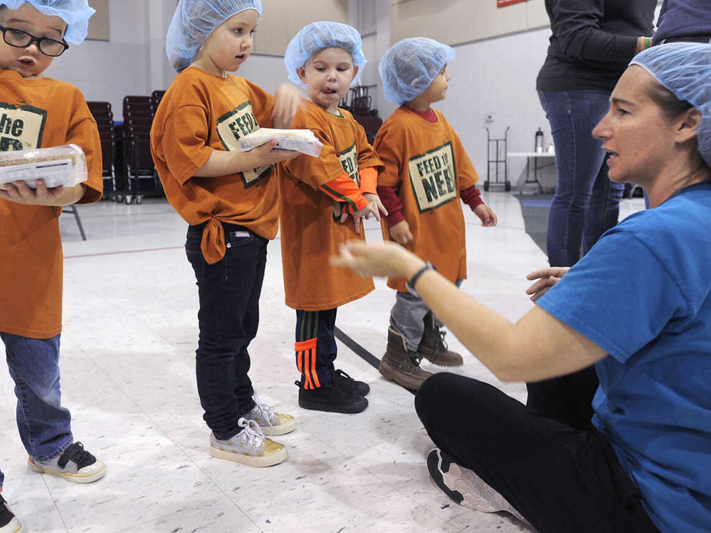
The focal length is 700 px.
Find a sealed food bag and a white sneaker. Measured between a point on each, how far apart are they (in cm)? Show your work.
Sealed food bag: at (27, 167), depth ≈ 104.2 cm
White sneaker: at (71, 465), depth ≈ 128.1 cm
Difference in the image plane ≈ 53.1 cm
Depth difference = 128.1 − 104.2 = 23.9 cm
Straight-line distance = √(difference in the image plane² + depth difference²) = √(53.1² + 23.9²) = 58.2 cm
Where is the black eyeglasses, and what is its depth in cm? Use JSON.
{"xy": [30, 39], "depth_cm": 118.6}
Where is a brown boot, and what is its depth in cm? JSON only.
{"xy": [402, 363], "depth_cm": 171.2}
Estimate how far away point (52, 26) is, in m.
1.204
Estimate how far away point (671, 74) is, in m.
0.883
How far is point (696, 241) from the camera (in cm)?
80.6
